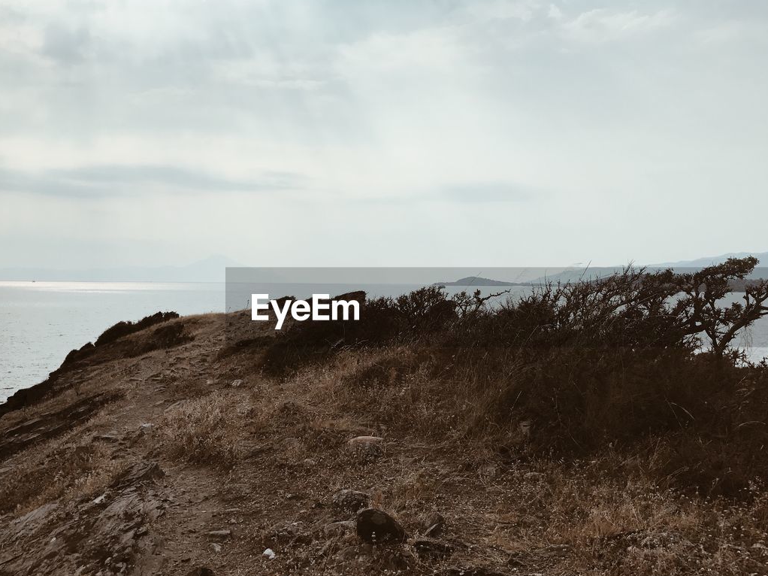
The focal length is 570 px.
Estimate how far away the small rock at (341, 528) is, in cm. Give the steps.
Edges: (322, 530), (355, 527)
Physical size: about 35.4 cm
Apparent size = sqrt((355 - 322)^2 + (530 - 527)^2) = 33 px
Depth = focal length * physical size / apparent size = 570 * 35.4 / 33 = 611.5 cm
